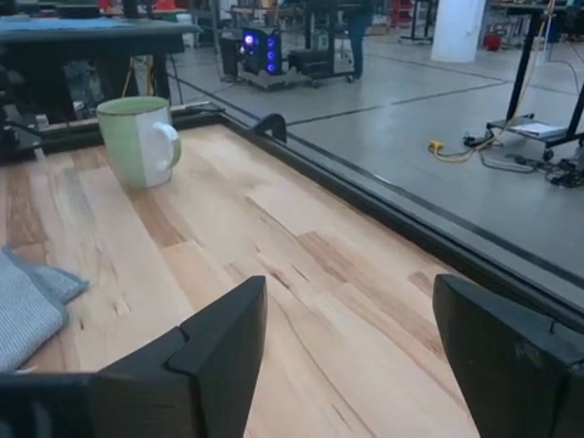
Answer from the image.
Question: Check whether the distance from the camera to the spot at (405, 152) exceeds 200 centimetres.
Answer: yes

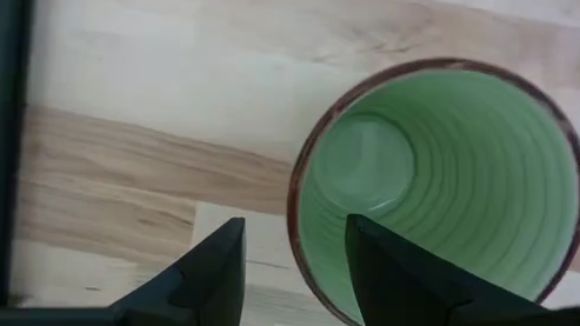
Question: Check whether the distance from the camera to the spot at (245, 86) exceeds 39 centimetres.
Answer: no

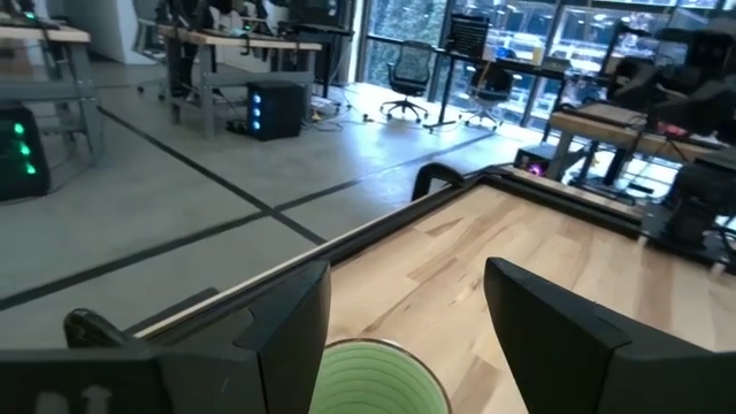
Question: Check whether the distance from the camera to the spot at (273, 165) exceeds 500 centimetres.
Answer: no

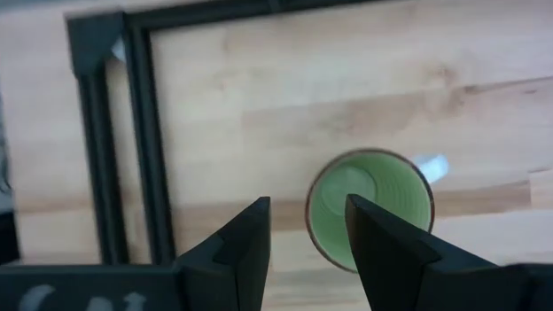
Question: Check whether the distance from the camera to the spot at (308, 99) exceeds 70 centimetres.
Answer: no

